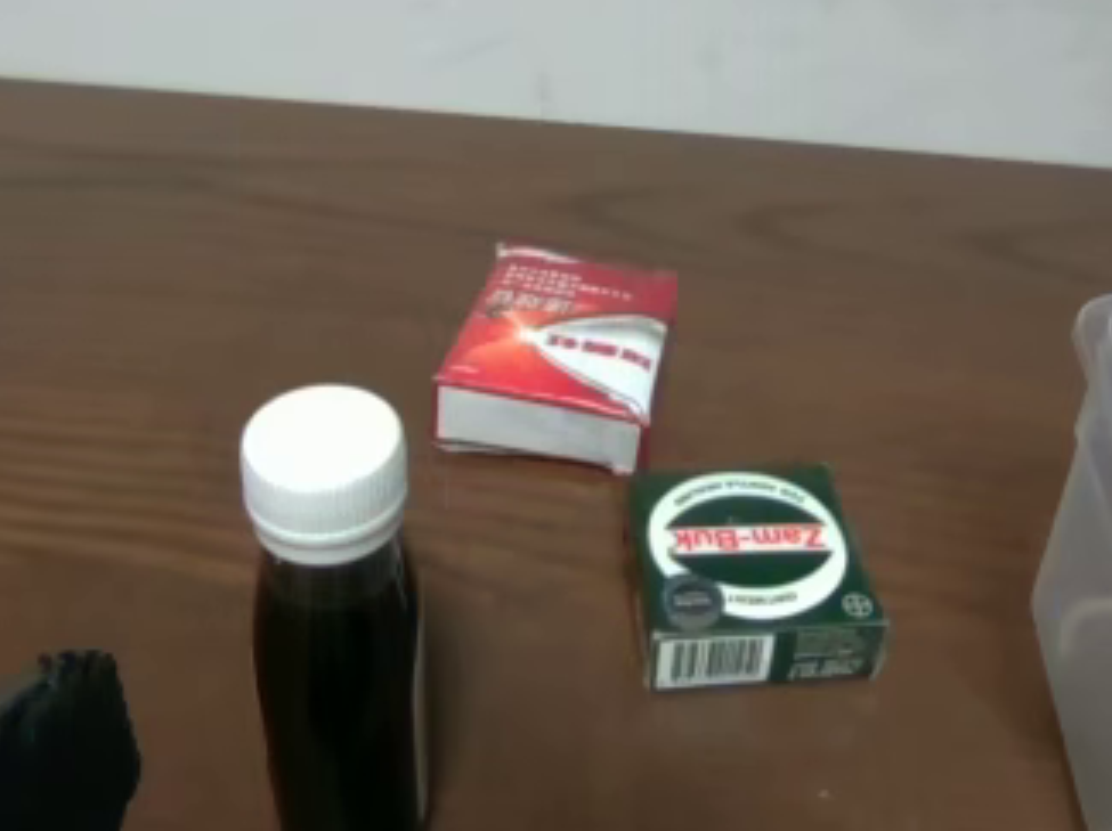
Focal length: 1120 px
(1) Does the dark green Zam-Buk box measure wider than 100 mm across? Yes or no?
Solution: no
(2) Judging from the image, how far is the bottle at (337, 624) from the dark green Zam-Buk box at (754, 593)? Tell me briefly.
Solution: Close to 125 mm.
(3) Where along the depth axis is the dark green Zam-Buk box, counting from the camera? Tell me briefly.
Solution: Approximately 295 mm.
